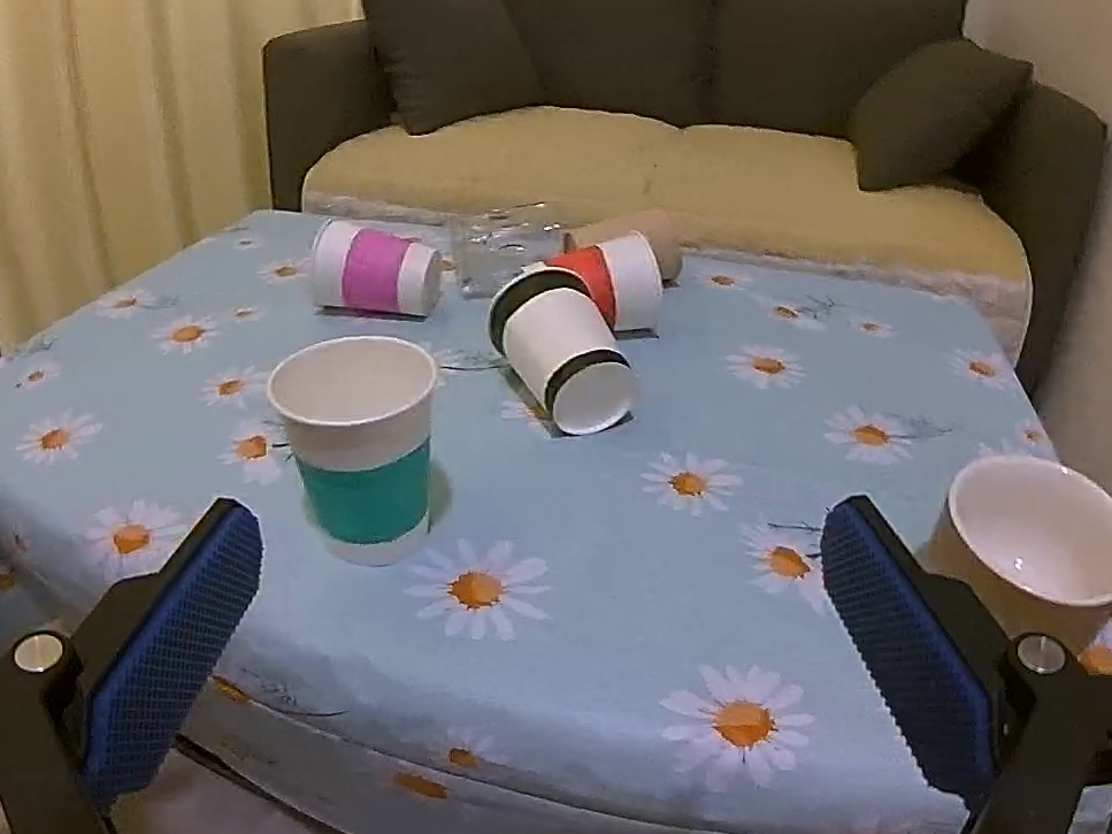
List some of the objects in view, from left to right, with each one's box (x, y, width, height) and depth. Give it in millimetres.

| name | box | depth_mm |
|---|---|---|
| gray sofa | [264, 21, 843, 372] | 1160 |
| teal and white cup | [267, 336, 170, 230] | 310 |
| red and white cup | [309, 219, 133, 98] | 522 |
| clear glass cup | [448, 202, 115, 96] | 567 |
| black and white cup | [489, 267, 149, 168] | 421 |
| red and white cup | [546, 231, 118, 103] | 493 |
| brown paper cup | [565, 209, 117, 73] | 578 |
| dark gray pillow | [849, 38, 183, 153] | 928 |

